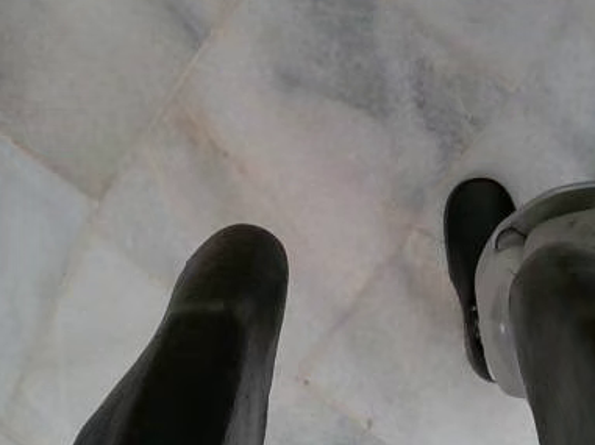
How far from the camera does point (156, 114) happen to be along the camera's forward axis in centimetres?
65.6

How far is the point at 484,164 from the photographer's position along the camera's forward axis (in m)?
0.60

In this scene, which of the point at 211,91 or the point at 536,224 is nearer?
the point at 536,224

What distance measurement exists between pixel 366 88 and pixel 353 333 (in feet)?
0.80

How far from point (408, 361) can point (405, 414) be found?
5.6 cm

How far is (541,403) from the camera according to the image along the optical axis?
0.09m

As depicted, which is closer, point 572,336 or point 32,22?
point 572,336

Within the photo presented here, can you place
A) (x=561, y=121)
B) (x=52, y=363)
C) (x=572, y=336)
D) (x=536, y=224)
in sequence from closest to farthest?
(x=572, y=336)
(x=536, y=224)
(x=561, y=121)
(x=52, y=363)

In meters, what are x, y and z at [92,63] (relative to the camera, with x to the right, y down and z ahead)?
(-0.206, -0.161, 0.665)

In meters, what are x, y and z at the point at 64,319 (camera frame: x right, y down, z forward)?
(-0.249, 0.104, 0.699)

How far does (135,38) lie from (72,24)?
67 millimetres

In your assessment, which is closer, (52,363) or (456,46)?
(456,46)

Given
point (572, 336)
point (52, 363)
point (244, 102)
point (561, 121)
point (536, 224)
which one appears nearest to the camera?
point (572, 336)

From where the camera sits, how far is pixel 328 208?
2.067ft

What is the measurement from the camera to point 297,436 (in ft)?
2.16

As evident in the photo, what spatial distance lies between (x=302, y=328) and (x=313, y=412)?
9.0cm

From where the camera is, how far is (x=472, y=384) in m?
0.61

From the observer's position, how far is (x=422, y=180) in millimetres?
609

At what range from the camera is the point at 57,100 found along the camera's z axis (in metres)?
0.68

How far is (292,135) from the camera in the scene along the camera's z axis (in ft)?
2.07

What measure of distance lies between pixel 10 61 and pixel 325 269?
0.39 meters

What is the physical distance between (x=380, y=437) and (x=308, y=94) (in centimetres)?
35.4

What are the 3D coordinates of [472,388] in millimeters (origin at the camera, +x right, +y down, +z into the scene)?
(174, 165, 614)
